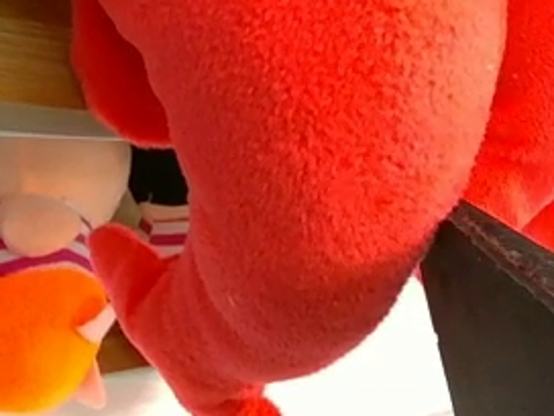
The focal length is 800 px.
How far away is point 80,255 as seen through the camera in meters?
0.325

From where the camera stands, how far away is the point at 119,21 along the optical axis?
12.3cm

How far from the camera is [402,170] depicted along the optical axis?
0.383ft

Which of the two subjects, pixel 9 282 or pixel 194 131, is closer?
pixel 194 131

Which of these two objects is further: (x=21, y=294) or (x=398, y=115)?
(x=21, y=294)

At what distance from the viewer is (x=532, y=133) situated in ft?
0.718

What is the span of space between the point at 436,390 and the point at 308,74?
54.1 cm

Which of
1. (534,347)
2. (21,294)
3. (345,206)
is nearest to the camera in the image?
(534,347)

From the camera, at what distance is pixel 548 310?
9.2 centimetres

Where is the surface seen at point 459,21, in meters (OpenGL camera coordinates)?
(0.026, 0.027, -0.113)

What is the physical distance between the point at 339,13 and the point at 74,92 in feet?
0.250

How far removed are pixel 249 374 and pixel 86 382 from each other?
0.742ft

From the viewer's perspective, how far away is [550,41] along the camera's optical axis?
207 millimetres

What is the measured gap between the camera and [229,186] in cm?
12.0

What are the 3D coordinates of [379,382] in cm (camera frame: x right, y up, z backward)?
(7.1, -12.0, -57.9)

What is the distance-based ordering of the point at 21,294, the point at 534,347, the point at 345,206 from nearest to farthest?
the point at 534,347 → the point at 345,206 → the point at 21,294

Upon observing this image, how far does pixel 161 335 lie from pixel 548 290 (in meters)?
0.082

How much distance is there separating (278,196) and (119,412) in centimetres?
34.0

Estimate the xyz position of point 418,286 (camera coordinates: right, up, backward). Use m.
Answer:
(0.113, -0.062, -0.662)

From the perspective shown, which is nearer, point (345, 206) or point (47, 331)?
point (345, 206)

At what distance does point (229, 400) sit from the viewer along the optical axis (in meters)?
0.159

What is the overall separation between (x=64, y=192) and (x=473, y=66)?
24.7cm

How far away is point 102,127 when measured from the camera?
0.174 metres
